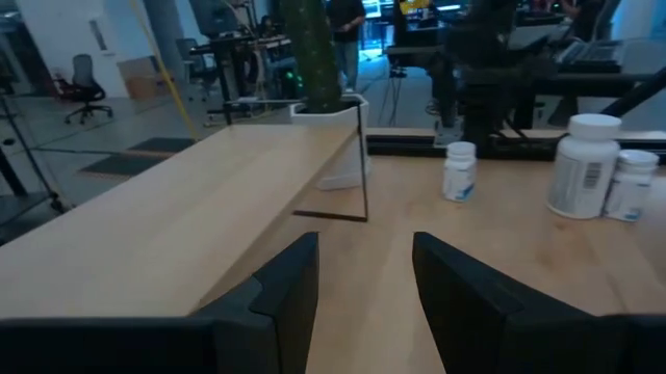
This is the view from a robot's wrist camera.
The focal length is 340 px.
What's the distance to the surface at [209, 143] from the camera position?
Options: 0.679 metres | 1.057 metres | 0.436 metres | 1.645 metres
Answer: 0.436 metres
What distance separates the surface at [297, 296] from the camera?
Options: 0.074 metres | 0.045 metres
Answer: 0.074 metres
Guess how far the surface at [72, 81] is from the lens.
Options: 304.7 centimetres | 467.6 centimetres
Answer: 467.6 centimetres
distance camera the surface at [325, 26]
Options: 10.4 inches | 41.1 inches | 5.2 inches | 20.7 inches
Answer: 20.7 inches
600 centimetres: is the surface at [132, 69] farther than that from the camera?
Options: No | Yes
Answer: No
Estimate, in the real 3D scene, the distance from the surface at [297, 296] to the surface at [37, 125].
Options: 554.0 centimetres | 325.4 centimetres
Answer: 554.0 centimetres
